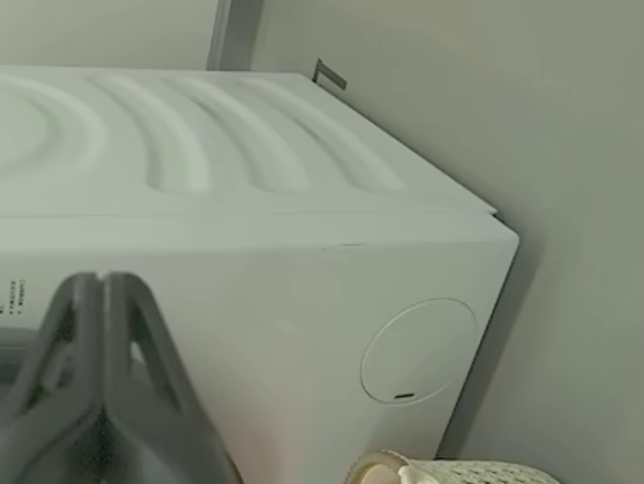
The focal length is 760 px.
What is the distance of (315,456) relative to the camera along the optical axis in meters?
0.65

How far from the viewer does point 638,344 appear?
2.036 ft

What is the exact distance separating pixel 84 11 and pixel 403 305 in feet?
2.03

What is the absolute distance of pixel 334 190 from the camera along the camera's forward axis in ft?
2.11

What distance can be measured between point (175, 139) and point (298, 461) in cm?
29.9

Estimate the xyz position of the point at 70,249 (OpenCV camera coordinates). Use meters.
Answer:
(-0.162, 0.003, 0.486)

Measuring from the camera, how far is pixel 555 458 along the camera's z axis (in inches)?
26.69

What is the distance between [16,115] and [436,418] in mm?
451

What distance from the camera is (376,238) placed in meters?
0.59

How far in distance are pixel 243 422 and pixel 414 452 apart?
165 mm

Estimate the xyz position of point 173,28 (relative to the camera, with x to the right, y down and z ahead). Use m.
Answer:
(-0.196, -0.289, 1.038)

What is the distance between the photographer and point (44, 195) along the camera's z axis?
54.4 cm

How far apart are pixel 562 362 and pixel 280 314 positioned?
24.2cm

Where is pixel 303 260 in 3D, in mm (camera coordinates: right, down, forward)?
(-14, 12, 560)

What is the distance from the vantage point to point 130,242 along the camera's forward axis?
517 mm

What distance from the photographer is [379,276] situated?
0.59 metres

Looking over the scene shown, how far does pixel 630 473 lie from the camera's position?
2.019 ft
